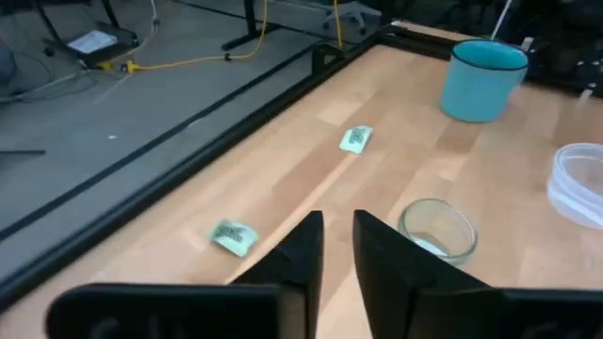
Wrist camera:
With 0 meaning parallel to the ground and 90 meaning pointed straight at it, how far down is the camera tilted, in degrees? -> 44
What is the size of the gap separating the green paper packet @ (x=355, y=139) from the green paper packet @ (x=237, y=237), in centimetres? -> 18.4
